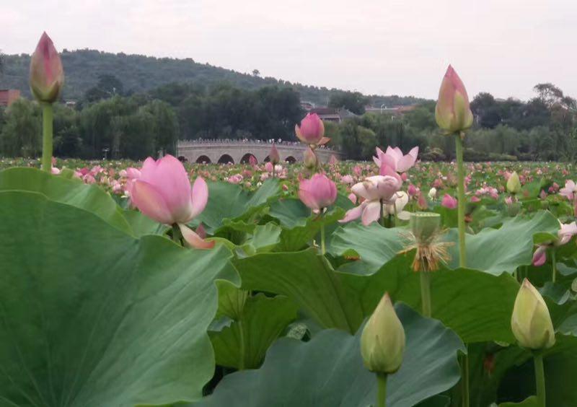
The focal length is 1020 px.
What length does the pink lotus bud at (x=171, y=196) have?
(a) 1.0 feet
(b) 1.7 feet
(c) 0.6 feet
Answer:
c
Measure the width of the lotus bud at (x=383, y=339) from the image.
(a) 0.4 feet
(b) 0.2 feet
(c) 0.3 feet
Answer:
b
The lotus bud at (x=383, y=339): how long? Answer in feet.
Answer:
0.3 feet
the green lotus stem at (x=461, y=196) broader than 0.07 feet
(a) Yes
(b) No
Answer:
b
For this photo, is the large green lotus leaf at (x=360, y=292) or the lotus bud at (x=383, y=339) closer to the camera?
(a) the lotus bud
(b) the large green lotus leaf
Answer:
a
